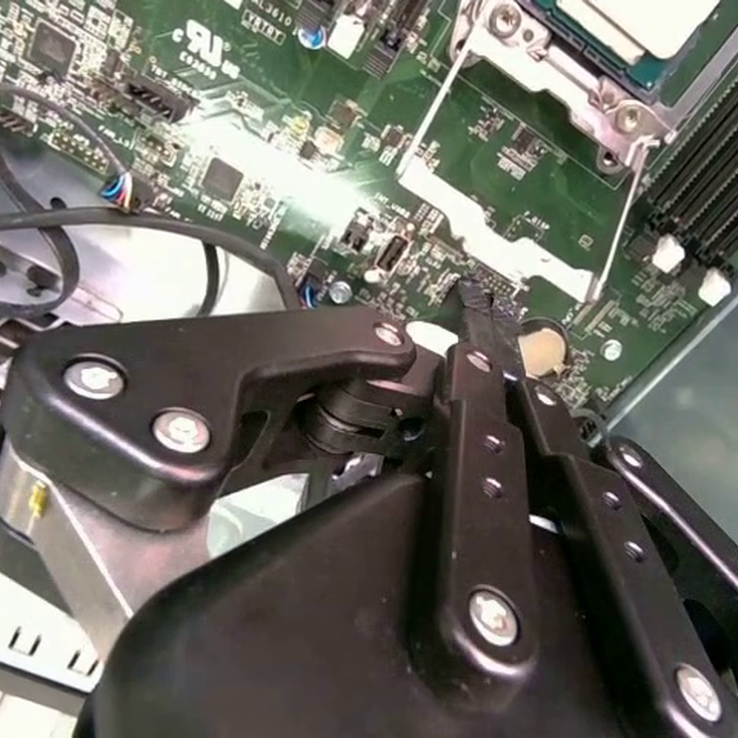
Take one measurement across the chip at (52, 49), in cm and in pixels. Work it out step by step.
Real size: about 1.2 cm
Opposite edges: (42, 68), (61, 33)
Size in the image = sqrt((61 - 42)^2 + (68 - 33)^2) = 40 px
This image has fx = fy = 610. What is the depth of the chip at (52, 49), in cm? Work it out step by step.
Depth = focal length * real size / size in the image = 610 * 1.2 / 40 = 18.3 cm
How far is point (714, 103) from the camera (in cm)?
18.0
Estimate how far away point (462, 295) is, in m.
0.16
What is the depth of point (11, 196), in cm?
19.5
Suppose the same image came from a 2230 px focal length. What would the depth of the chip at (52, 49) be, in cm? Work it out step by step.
Depth = focal length * real size / size in the image = 2230 * 1.2 / 40 = 66.9 cm
